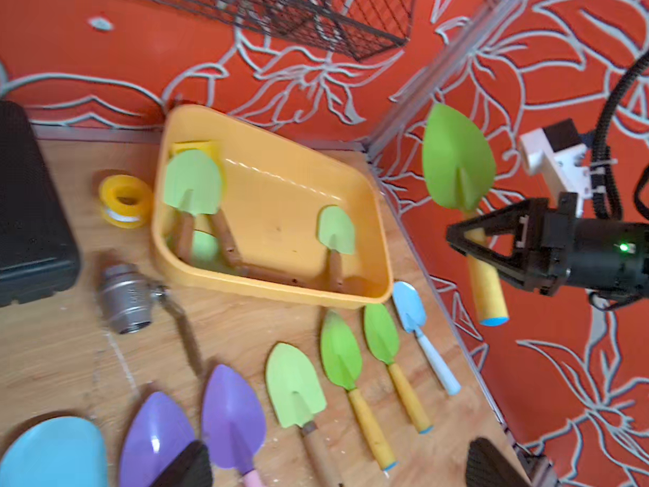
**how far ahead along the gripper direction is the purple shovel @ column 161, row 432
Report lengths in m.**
Approx. 0.184 meters.

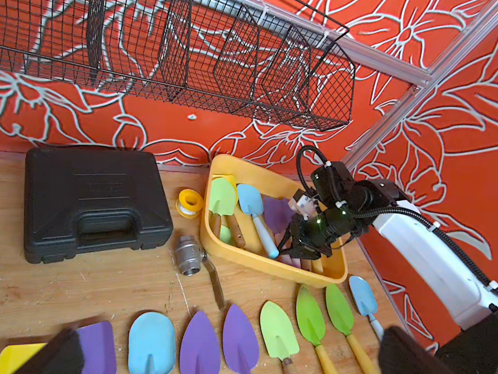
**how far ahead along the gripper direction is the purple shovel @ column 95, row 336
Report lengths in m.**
Approx. 0.233 meters.

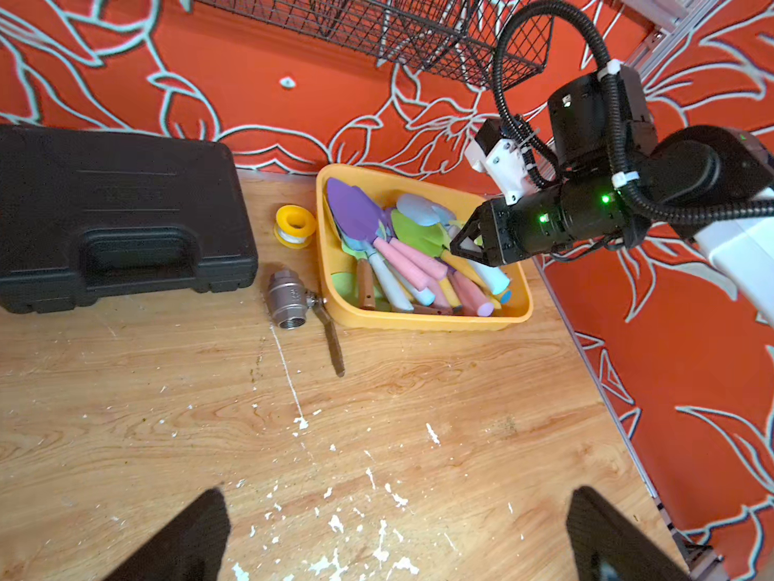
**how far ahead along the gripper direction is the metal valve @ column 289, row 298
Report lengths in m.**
Approx. 0.330 meters.

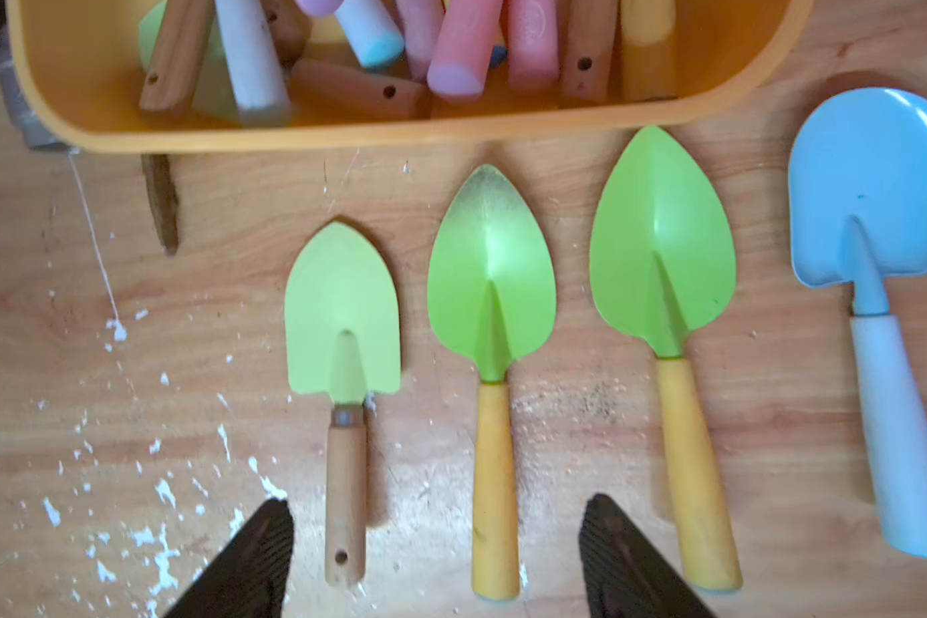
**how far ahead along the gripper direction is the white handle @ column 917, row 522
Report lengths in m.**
Approx. 0.075 meters.

